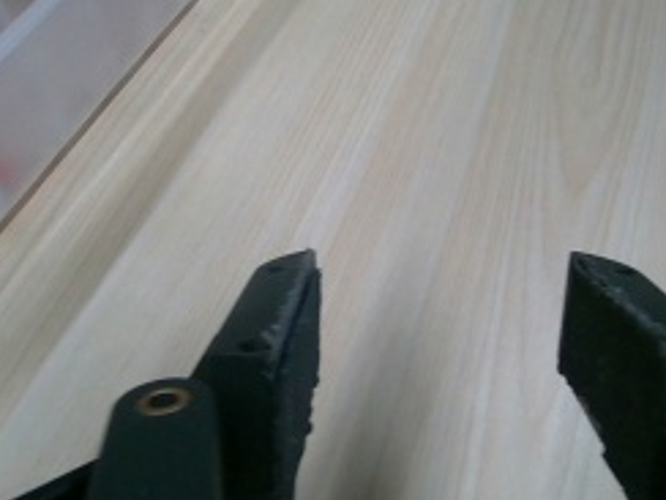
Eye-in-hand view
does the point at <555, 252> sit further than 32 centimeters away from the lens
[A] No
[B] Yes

A

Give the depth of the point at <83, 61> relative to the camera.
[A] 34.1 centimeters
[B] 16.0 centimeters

B

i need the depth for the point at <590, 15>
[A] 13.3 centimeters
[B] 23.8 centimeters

B

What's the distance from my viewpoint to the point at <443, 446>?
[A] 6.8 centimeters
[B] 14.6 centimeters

B

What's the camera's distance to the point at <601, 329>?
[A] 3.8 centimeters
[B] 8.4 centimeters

B

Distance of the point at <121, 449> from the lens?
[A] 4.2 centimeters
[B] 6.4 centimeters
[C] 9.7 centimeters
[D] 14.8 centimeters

B

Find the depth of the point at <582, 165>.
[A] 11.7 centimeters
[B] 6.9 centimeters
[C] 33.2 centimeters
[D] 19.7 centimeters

D

